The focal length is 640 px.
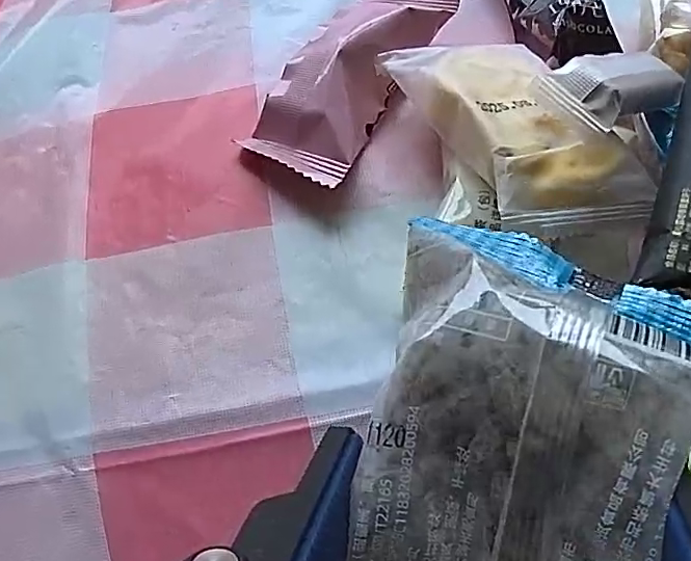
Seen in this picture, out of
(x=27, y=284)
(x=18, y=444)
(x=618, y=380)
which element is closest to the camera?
(x=618, y=380)

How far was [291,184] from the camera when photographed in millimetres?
188

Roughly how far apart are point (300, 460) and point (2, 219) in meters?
0.121

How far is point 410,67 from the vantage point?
17.9cm

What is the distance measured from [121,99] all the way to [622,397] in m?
0.181

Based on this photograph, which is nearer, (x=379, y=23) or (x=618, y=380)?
(x=618, y=380)

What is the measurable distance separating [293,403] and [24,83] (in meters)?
0.157

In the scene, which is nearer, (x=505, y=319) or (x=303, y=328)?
(x=505, y=319)

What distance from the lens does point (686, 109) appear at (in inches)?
6.20

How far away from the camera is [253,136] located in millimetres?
192

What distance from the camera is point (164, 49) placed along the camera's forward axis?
0.708 ft

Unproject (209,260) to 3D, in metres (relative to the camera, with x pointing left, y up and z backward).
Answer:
(0.038, 0.005, -0.176)

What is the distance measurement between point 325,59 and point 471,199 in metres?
0.063

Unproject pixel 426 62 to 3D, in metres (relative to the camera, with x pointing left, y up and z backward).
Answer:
(-0.022, 0.063, -0.178)

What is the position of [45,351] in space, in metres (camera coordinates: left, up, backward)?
(0.084, -0.019, -0.164)

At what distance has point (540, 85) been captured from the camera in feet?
0.519

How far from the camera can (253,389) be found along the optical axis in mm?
160

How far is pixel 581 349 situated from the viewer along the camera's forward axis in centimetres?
10.8

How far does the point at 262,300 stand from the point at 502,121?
3.08 inches

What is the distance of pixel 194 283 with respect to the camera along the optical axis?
17.3 centimetres

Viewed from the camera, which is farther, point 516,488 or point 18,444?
point 18,444

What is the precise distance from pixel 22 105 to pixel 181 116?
6.5 centimetres

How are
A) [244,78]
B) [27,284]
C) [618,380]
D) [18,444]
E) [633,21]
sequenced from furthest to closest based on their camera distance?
[633,21], [244,78], [27,284], [18,444], [618,380]
